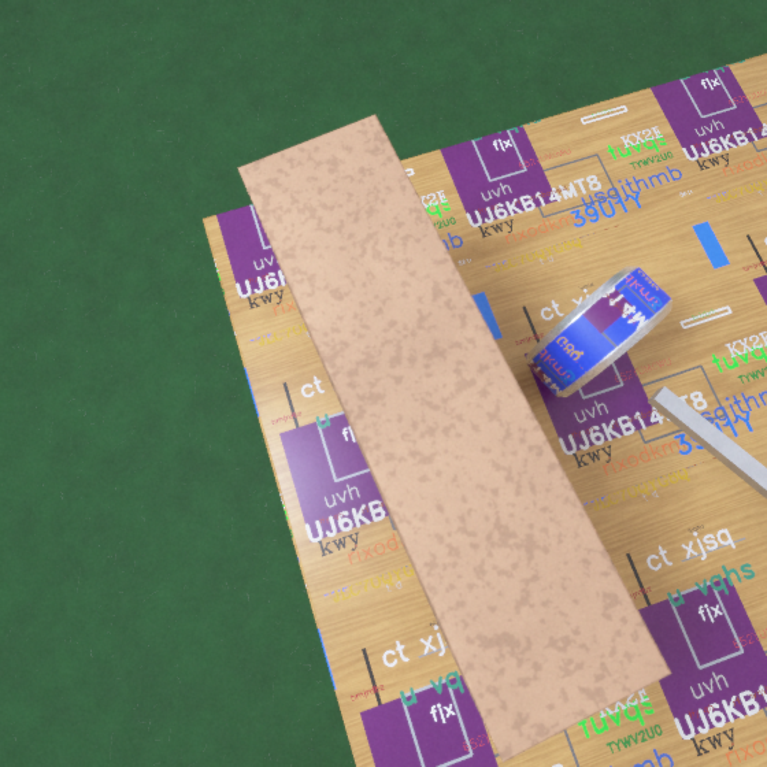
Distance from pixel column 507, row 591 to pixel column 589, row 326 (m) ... 0.160 m
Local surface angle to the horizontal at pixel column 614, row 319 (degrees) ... 12°
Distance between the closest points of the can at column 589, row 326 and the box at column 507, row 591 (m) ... 0.051 m
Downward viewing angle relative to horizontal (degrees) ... 76°
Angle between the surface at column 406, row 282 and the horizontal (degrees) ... 0°
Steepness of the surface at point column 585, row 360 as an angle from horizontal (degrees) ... 47°
